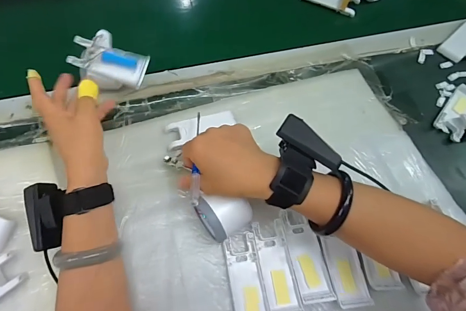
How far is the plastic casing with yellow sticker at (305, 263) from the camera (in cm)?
38.0
